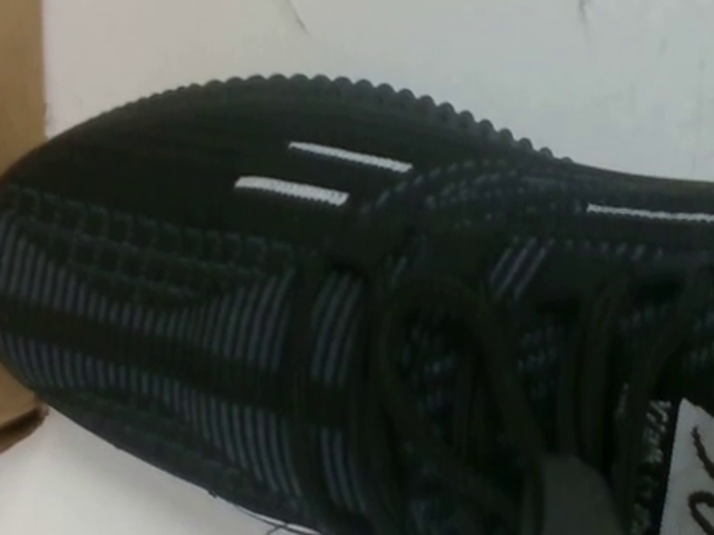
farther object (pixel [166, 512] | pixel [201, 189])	Pixel [166, 512]
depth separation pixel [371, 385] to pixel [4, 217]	5.9 cm
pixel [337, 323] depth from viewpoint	16.7 cm
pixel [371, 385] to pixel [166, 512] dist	12.3 cm
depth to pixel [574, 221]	15.8 cm
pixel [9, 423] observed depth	24.9 cm
